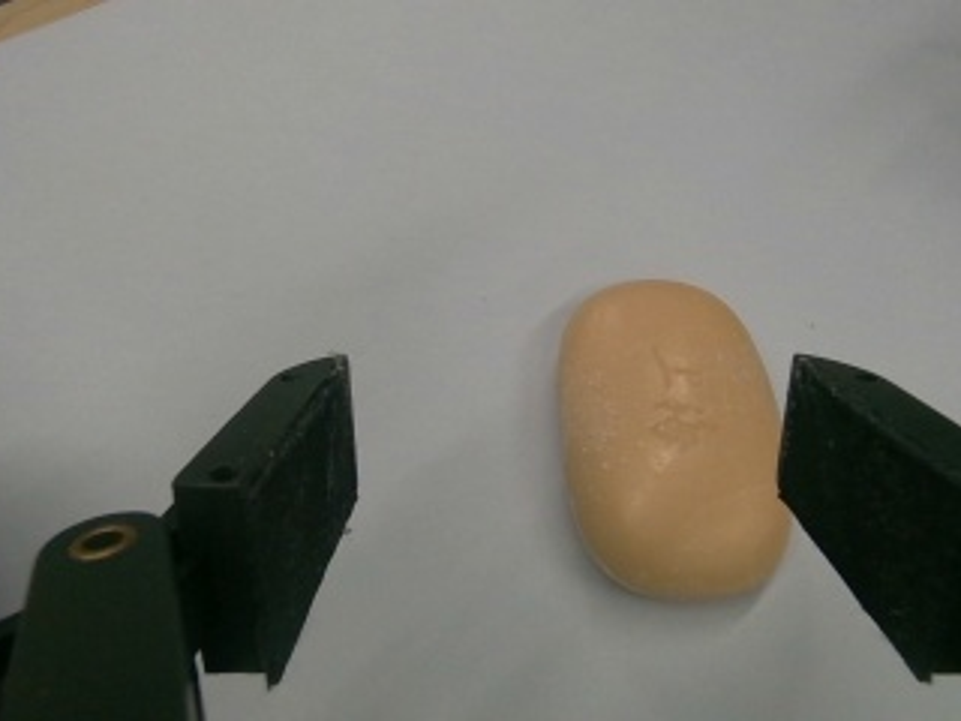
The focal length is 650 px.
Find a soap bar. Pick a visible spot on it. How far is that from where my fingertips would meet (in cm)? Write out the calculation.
Where the fingertips would meet: at (554, 404), depth ≈ 11.4 cm
Soap bar: at (668, 404), depth ≈ 16.6 cm
Forward = object depth - fingertip depth = 16.6 - 11.4 = 5.2 cm
Right of the fingertips ≈ 3.4 cm
Down from the fingertips ≈ 0.4 cm
Total distance = sqrt(forward^2 + right^2 + down^2) = sqrt(5.2^2 + 3.4^2 + 0.4^2) = 6.2 cm
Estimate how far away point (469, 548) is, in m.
0.172
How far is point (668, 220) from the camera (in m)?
0.235
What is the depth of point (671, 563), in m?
0.151
